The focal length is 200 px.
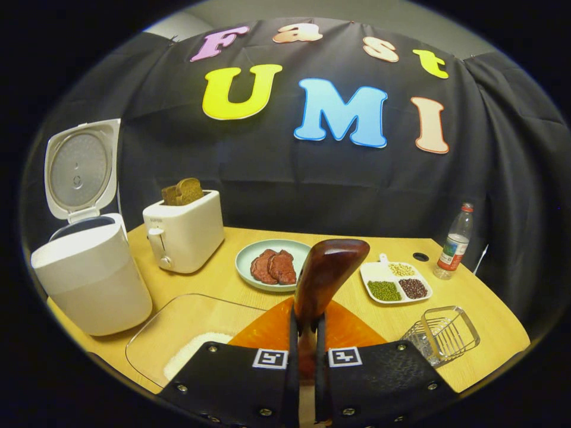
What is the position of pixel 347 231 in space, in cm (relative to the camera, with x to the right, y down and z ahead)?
(23.4, 7.6, 69.4)

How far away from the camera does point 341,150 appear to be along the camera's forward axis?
614mm

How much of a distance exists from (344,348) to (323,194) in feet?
2.073

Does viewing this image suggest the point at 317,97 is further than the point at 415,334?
Yes

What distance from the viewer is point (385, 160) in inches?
23.62

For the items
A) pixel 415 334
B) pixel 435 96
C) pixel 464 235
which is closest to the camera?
pixel 415 334

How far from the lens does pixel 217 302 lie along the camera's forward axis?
1.017 feet

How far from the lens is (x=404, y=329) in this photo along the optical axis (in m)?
0.221

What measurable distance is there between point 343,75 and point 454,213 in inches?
30.98

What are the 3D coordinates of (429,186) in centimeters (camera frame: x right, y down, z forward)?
(56.5, -13.0, 59.5)

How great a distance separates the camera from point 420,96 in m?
0.492

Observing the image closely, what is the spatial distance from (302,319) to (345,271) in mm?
48

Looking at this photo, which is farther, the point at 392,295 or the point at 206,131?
the point at 206,131

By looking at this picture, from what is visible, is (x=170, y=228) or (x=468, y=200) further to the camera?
(x=468, y=200)

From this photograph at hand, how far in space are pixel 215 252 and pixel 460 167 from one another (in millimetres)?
993

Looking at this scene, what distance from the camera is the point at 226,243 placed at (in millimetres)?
552

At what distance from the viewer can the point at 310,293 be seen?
0.084 metres

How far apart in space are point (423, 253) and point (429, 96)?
29.60 inches

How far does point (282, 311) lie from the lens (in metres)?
0.110

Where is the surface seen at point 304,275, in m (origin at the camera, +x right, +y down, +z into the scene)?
(0.008, 0.032, 0.083)

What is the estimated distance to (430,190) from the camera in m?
0.599

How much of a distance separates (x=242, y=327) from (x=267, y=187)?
534mm

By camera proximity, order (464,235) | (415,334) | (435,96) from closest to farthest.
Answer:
(415,334), (464,235), (435,96)
